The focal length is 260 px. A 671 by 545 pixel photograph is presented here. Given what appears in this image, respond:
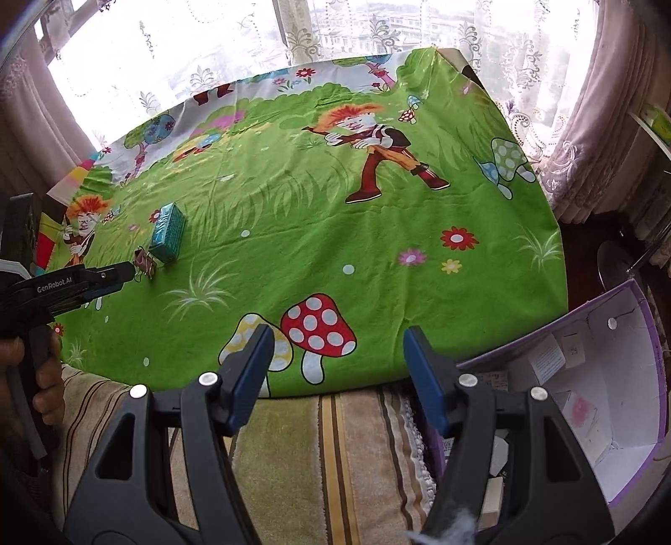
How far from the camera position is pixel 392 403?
0.562ft

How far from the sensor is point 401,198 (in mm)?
261

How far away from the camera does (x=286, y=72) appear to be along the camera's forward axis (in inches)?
18.88

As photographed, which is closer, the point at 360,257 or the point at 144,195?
the point at 360,257

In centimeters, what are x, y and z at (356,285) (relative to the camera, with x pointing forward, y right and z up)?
(21.4, 1.4, -2.0)

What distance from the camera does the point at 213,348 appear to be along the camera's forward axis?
0.198 m

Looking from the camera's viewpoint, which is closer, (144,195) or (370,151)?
(370,151)

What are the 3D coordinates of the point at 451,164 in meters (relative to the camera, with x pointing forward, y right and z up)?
(0.279, 0.136, 0.117)

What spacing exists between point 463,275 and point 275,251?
6.85 inches

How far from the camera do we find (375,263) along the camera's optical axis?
22.2 cm

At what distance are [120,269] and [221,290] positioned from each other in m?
0.107

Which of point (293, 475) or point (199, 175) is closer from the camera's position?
point (293, 475)

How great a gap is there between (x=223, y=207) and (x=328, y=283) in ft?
0.585

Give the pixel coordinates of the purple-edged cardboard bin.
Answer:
(629, 419)

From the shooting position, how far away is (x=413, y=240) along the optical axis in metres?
0.230

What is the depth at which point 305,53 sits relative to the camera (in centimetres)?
46.1

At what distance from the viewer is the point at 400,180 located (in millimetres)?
277

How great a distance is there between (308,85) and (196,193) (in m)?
0.341
